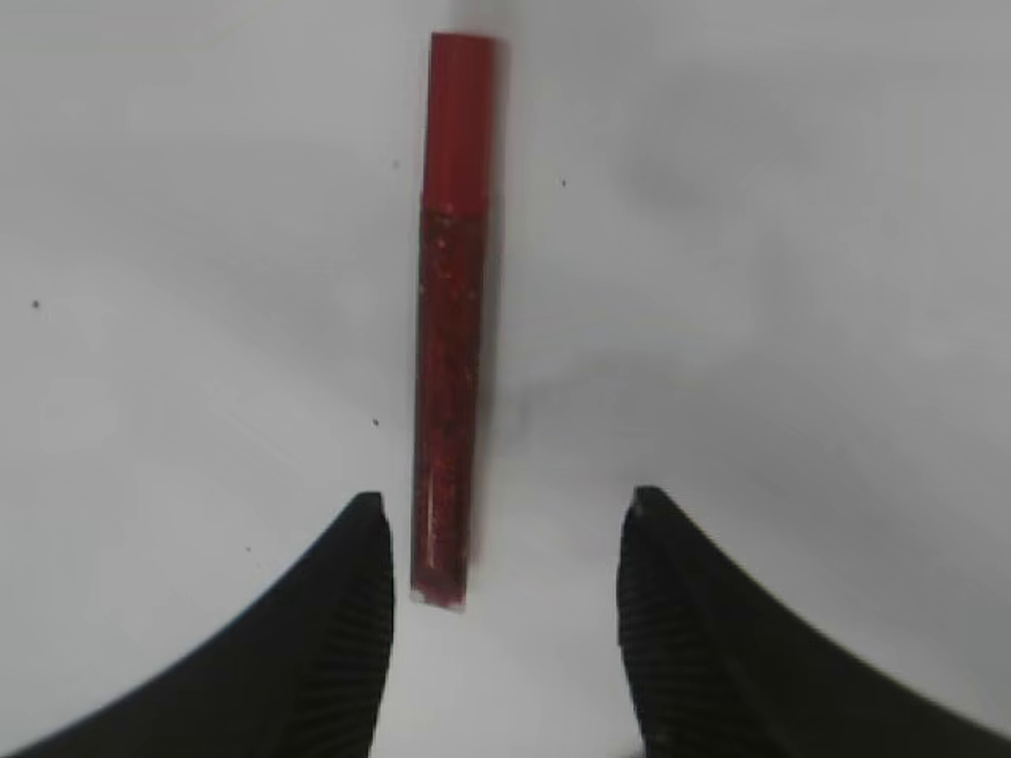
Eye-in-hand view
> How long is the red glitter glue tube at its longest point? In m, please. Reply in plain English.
The span of the red glitter glue tube along its longest direction is 0.129 meters.
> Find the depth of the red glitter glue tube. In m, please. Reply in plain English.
Along the camera's viewing axis, the red glitter glue tube is 0.162 meters out.
